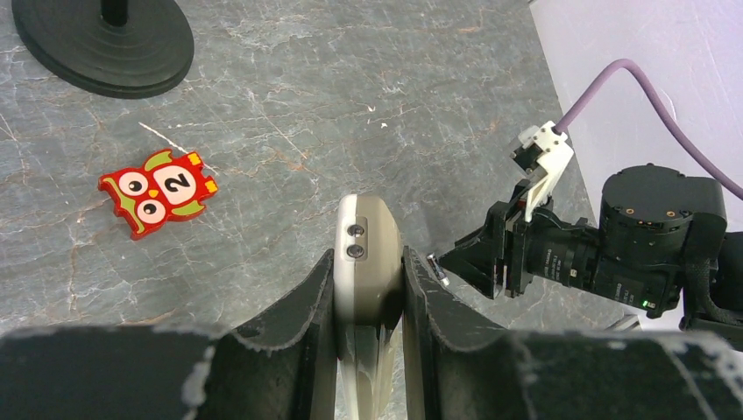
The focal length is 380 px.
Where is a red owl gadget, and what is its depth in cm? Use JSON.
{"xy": [159, 192], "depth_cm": 27.6}
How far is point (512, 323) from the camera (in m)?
0.508
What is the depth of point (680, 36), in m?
0.650
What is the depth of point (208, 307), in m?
0.292
